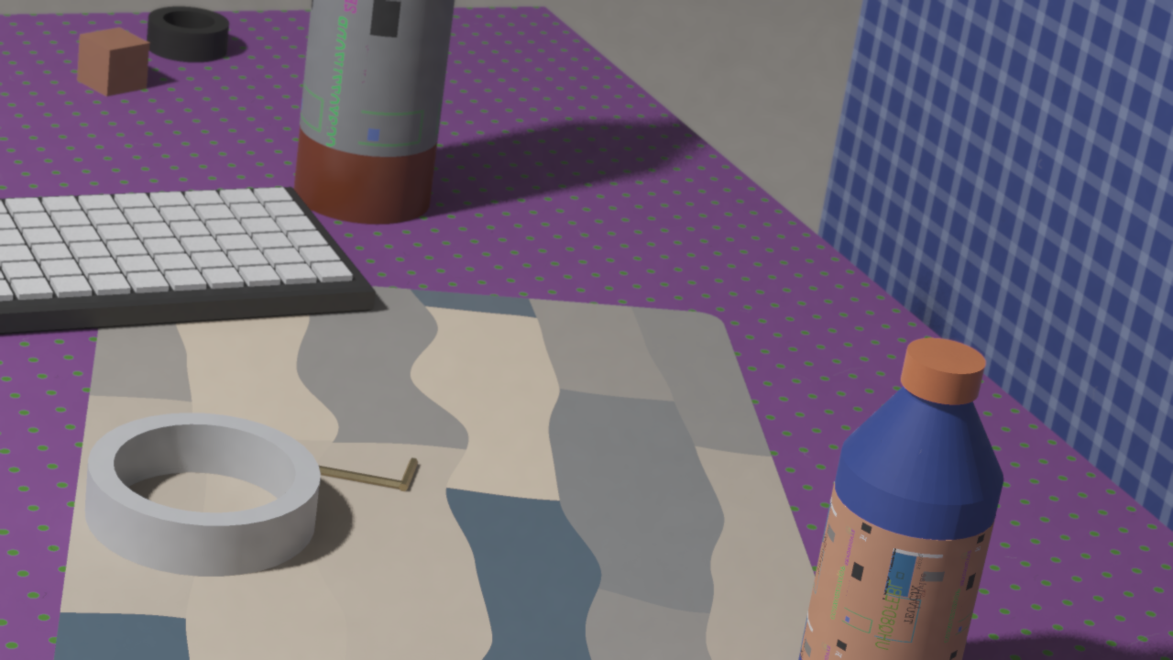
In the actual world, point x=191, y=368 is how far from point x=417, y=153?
23cm

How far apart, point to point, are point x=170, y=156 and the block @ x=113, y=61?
10cm

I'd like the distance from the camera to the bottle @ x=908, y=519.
97cm

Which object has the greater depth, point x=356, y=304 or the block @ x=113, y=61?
the block @ x=113, y=61

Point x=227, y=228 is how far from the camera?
132cm

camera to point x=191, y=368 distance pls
121cm

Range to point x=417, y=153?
139cm

